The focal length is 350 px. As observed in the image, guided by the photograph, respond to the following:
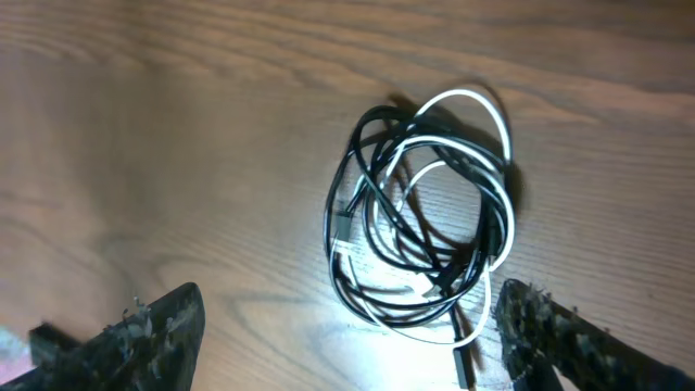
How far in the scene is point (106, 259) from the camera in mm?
439

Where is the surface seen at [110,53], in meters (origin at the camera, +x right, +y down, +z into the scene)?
(-0.243, -0.146, 0.362)

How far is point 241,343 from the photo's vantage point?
0.36 metres

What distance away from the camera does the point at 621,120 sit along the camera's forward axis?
0.20 m

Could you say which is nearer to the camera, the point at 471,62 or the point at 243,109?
the point at 471,62

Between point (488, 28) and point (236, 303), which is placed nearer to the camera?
point (488, 28)

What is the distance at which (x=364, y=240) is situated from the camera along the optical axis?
281 millimetres

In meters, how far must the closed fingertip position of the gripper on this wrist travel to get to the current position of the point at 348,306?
0.21

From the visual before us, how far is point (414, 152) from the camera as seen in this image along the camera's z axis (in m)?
0.25

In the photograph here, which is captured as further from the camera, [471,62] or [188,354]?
[471,62]

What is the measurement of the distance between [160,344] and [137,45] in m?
0.36

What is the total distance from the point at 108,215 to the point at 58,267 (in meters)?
0.17

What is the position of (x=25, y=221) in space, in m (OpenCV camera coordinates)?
(-0.463, 0.039, 0.507)

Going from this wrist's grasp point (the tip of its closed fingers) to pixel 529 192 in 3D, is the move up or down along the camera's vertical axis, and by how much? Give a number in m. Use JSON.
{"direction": "up", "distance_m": 0.036}

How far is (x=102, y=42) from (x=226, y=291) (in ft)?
0.95

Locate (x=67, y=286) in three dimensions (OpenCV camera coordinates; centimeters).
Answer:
(-39.1, 13.1, 49.3)

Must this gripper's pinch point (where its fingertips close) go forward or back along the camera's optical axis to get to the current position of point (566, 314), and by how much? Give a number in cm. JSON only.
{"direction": "back", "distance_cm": 2.1}

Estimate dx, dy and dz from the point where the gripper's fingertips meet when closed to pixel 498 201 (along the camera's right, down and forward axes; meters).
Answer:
(0.096, -0.030, 0.124)

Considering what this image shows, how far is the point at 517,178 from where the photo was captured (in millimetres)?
226

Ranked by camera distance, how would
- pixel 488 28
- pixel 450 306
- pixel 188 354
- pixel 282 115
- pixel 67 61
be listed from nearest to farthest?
pixel 188 354, pixel 488 28, pixel 450 306, pixel 282 115, pixel 67 61

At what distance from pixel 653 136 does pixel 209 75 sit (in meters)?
0.32

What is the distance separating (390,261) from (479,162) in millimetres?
99

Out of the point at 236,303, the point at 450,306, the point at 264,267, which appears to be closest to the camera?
the point at 450,306

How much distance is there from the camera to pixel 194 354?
0.09 m

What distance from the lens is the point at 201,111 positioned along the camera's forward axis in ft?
1.07

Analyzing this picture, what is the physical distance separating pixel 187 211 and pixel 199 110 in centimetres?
10.4

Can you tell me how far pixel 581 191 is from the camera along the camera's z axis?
0.21m
